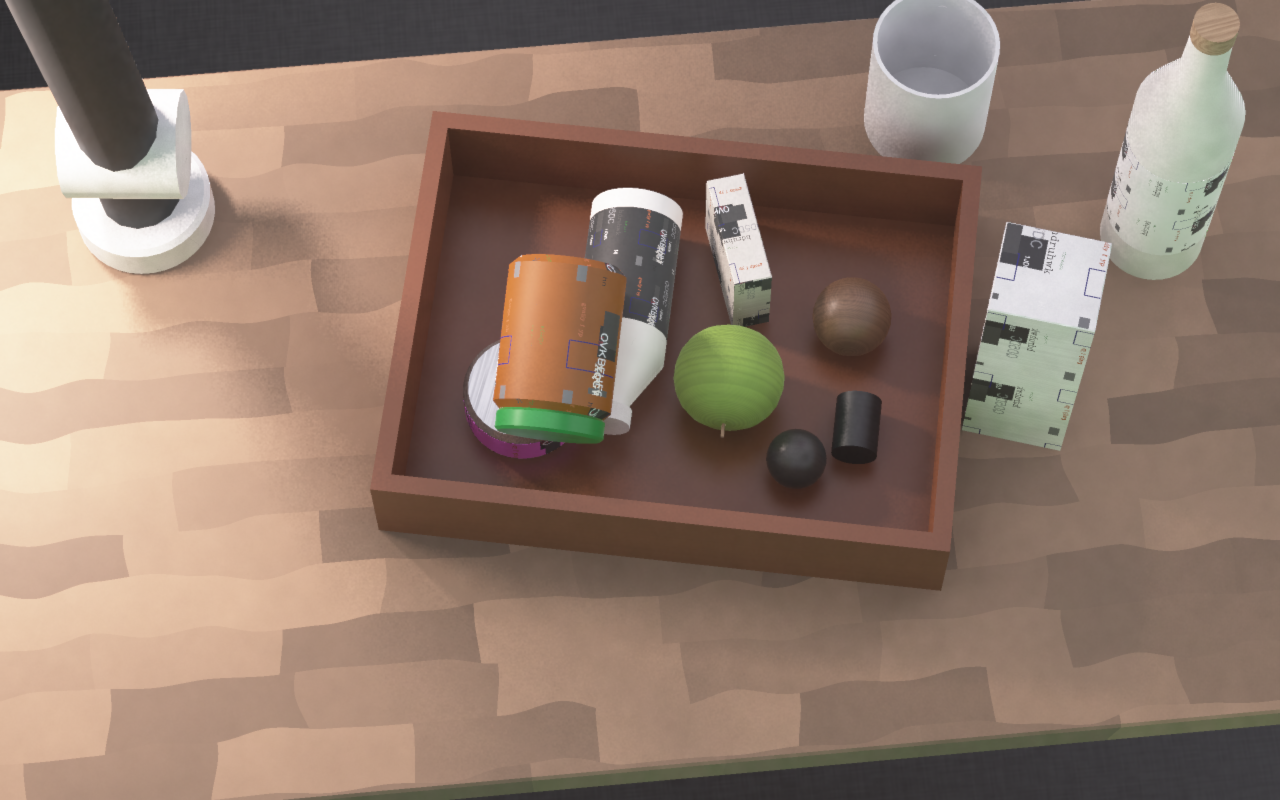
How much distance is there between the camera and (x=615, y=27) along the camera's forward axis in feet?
11.11

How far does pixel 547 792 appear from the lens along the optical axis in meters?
3.04

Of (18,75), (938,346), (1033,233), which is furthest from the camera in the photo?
(18,75)

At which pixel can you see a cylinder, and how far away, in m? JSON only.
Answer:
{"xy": [856, 427], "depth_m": 2.240}

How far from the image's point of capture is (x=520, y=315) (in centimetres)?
217.1

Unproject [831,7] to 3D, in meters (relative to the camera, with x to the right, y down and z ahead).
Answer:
(0.205, -0.421, 3.394)

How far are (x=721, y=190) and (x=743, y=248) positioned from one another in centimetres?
4.9

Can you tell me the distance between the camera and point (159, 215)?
7.553 ft

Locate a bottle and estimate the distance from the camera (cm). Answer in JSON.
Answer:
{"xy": [1176, 153], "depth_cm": 215.6}

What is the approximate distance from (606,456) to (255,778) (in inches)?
13.32

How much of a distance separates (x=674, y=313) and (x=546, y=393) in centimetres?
19.1

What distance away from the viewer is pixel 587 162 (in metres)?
2.32

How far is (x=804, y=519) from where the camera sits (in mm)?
2169

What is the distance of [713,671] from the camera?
2203 millimetres

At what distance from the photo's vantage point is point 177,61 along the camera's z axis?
3.37 meters

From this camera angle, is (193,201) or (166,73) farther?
(166,73)

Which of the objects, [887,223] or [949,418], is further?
[887,223]

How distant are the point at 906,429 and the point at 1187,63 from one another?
345mm

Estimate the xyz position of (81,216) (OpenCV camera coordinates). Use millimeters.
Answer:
(-408, -134, 2313)
